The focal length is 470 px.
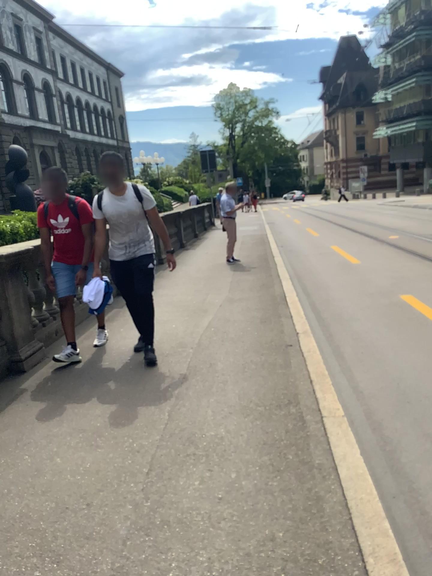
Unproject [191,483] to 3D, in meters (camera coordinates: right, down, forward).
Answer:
(-0.12, 1.03, 2.42)

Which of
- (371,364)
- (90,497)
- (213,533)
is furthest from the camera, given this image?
(371,364)

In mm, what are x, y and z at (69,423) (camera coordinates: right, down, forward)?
(-966, 940, 3156)

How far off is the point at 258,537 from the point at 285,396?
142cm

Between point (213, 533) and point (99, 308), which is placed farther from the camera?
point (99, 308)

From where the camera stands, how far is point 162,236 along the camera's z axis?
4281mm

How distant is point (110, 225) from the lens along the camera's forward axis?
4.25 m

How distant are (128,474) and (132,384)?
4.08 feet

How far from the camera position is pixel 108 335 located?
4.98m

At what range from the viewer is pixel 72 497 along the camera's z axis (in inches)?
93.4

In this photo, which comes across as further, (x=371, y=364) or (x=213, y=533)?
(x=371, y=364)

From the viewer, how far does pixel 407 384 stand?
11.7 feet

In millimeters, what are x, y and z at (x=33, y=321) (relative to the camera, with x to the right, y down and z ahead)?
(-1657, 366, 4336)

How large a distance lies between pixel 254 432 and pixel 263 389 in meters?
0.62

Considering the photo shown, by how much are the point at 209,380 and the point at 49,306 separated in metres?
1.77

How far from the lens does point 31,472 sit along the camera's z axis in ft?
8.59

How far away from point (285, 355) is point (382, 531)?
216cm

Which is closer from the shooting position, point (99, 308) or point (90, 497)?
point (90, 497)

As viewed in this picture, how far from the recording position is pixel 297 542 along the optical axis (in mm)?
1946

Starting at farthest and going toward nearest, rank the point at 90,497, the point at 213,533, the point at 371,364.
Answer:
the point at 371,364
the point at 90,497
the point at 213,533

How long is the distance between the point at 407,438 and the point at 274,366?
129 cm

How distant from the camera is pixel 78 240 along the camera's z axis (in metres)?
4.35

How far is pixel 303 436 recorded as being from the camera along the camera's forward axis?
279cm
